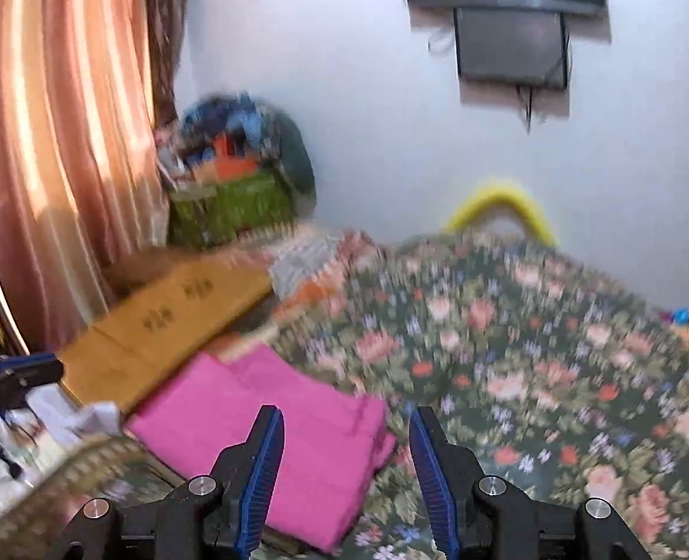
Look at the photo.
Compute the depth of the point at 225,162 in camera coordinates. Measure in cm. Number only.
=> 148
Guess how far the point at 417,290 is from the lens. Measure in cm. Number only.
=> 62
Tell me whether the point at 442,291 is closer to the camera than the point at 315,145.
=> Yep
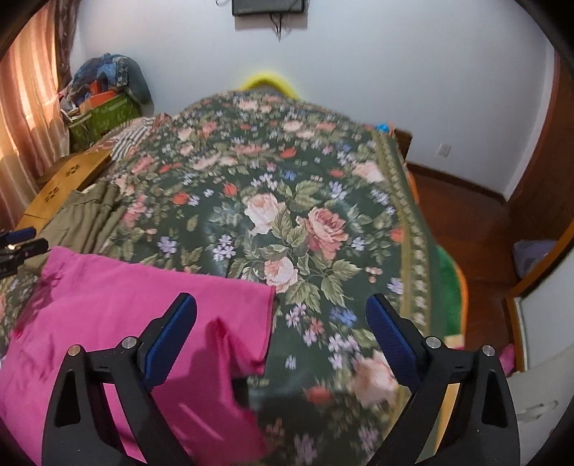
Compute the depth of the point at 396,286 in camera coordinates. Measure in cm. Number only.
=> 21
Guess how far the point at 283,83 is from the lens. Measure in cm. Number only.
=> 110
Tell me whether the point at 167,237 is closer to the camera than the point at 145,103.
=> Yep
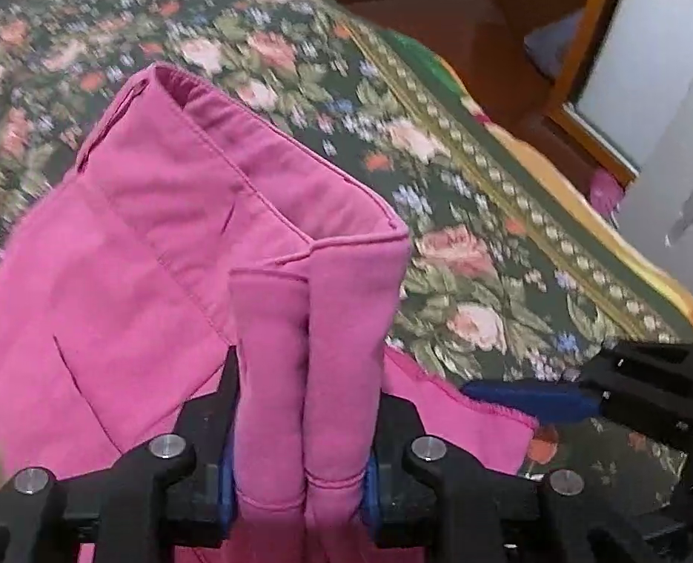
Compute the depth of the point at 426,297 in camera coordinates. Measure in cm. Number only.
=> 25
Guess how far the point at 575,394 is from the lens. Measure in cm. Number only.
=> 16
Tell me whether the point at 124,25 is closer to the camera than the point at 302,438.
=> Nope
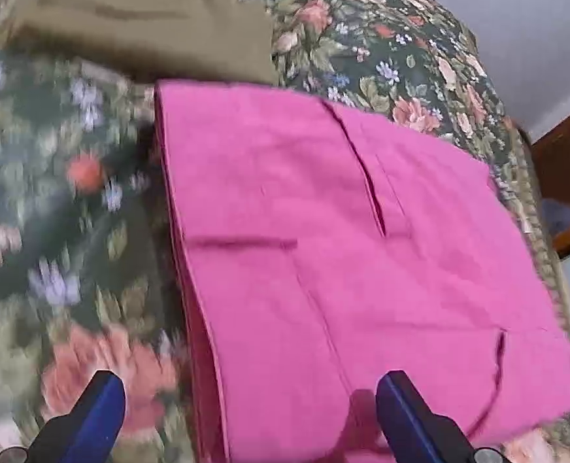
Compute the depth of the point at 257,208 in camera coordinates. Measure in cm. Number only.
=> 17
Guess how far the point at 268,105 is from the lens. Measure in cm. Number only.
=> 22
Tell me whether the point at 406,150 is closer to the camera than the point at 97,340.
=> Nope
